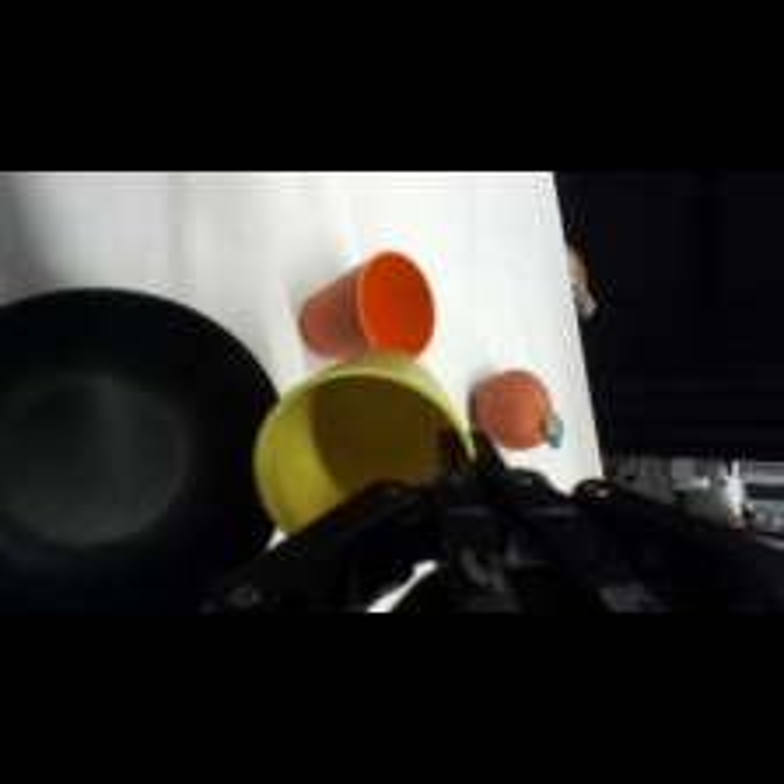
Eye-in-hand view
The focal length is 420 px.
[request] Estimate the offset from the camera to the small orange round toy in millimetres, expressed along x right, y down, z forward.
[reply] 132, 15, 454
